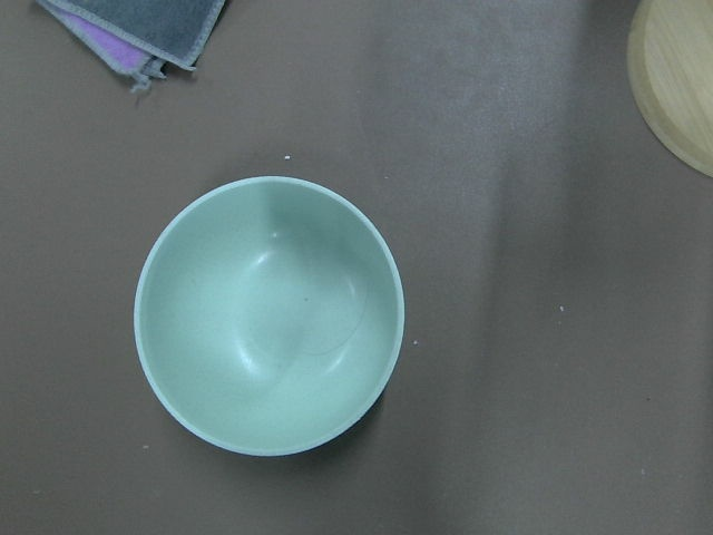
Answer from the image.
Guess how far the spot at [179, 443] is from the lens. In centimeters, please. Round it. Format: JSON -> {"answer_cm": 30}
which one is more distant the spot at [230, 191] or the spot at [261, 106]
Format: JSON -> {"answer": "spot at [261, 106]"}
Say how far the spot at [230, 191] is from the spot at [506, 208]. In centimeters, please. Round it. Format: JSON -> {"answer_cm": 15}
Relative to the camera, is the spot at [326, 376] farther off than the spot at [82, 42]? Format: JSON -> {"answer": false}
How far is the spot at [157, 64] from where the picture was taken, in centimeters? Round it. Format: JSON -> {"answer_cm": 32}
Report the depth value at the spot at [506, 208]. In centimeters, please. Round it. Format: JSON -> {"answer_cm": 29}
